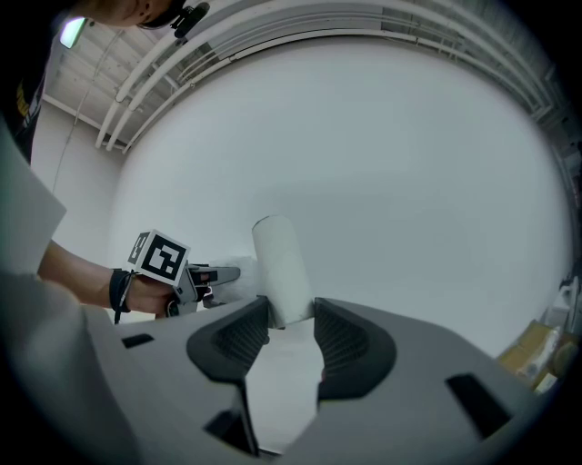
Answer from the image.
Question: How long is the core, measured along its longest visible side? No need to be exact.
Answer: Roughly 0.10 meters.

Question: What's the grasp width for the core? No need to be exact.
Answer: Roughly 0.04 meters.

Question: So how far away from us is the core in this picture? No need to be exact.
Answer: Roughly 0.11 meters.

